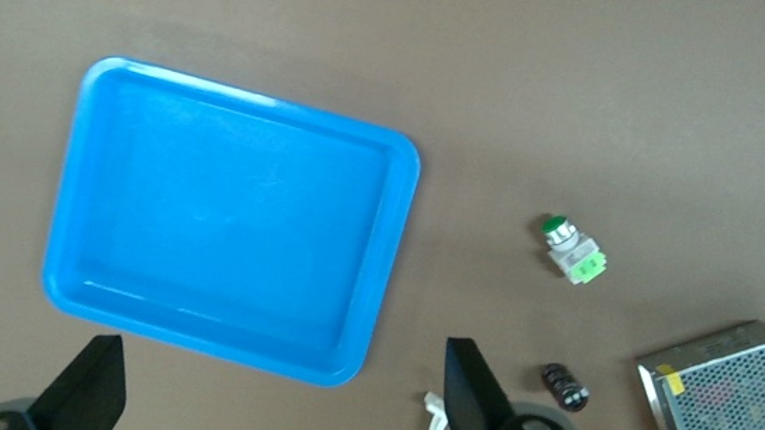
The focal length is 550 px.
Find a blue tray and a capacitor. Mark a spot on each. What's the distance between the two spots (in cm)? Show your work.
Blue tray: at (227, 223), depth: about 55.8 cm
Capacitor: at (572, 396), depth: about 52.0 cm
Offset in the image plane: about 37.4 cm
Depth offset = 55.8 - 52.0 = 3.8 cm
Total distance = sqrt(offset in the image plane^2 + depth offset^2) = sqrt(37.4^2 + 3.8^2) = 37.6 cm
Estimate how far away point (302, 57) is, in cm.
53.8
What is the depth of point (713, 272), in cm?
54.4
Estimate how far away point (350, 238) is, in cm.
55.4
